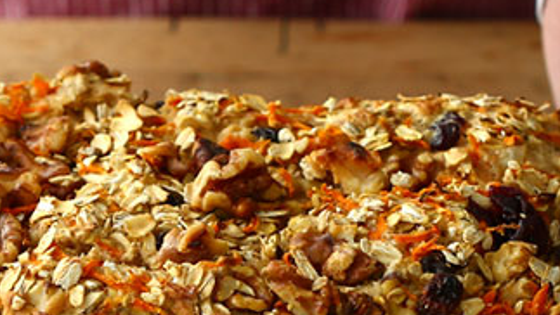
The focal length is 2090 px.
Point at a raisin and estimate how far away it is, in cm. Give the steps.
Location: (512, 217)
Opposite edges: (470, 199), (548, 241)
Apparent size = sqrt((548 - 470)**2 + (241 - 199)**2) = 89 px
Actual size ~ 2.3 cm
Distance = focal length * actual size / apparent size = 2090 * 2.3 / 89 = 54.0 cm
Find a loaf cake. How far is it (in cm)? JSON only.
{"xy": [196, 298], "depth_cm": 52.6}
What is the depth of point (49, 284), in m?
0.527
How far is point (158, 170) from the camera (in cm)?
56.8
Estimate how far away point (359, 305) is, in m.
0.525
